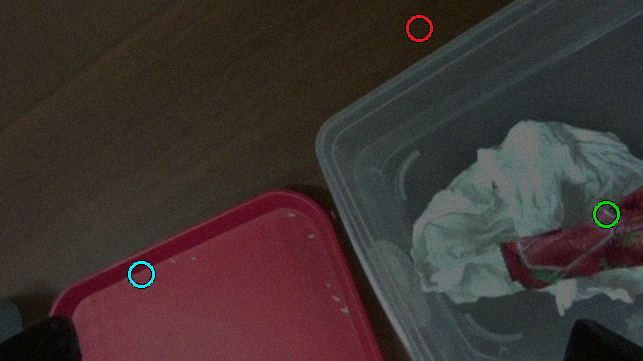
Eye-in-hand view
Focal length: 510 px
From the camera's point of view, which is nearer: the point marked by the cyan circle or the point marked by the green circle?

point marked by the green circle

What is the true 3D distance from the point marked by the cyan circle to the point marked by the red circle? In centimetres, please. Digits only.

32.2

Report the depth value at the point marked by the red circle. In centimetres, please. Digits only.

40.3

